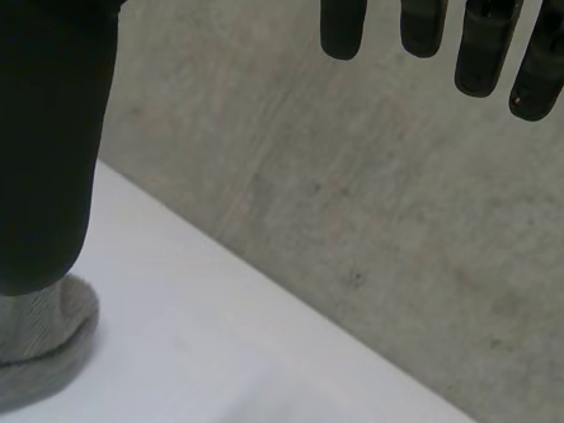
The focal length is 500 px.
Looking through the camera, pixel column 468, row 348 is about 25.3 inches away.
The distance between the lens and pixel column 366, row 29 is 25.5 inches.
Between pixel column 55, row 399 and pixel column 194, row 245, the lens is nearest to pixel column 55, row 399.
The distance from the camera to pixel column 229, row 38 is 28.3 inches.
